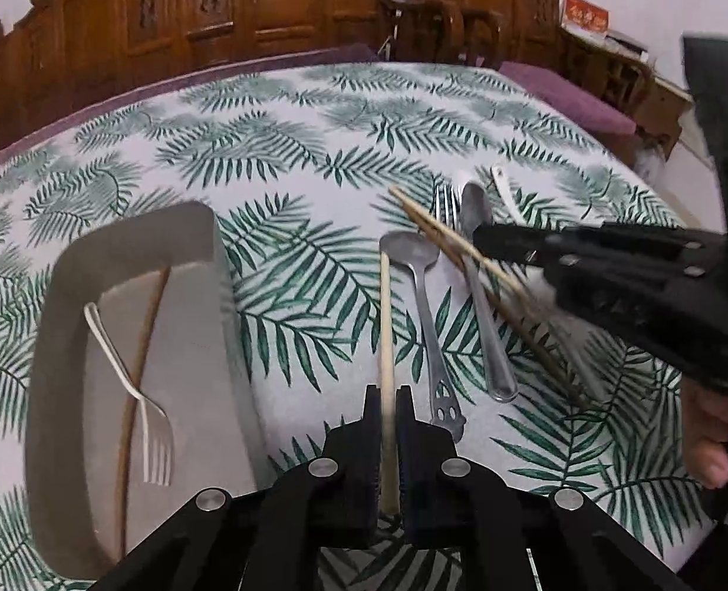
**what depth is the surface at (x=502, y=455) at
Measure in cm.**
17.2 cm from the camera.

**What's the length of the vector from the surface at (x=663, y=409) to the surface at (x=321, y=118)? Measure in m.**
Best guess: 0.463 m.

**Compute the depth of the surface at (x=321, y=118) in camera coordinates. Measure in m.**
0.412 m.

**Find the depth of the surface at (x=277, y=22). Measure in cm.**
The surface at (x=277, y=22) sits about 94.0 cm away.

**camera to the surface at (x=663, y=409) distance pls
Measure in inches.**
I'd say 7.3 in.

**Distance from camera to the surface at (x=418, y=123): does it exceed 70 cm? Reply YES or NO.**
NO

